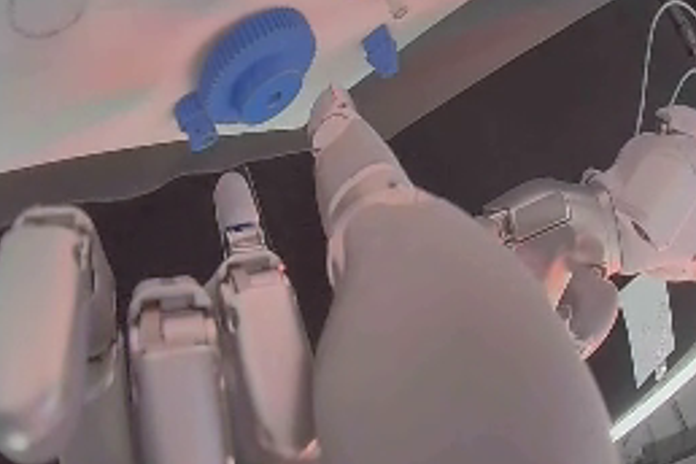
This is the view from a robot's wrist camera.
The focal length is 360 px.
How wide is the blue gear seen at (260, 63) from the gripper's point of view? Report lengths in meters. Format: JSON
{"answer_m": 0.059}

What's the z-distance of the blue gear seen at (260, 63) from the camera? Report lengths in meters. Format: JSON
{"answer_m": 0.155}

